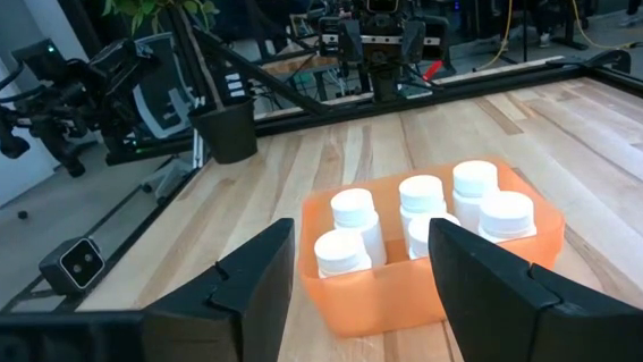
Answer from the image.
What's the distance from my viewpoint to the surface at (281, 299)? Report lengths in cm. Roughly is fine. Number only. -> 9
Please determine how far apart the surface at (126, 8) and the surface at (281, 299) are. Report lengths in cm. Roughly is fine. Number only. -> 61
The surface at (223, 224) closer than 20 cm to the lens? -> no
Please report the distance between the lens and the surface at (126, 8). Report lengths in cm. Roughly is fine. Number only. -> 55
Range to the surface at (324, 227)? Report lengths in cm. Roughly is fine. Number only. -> 35
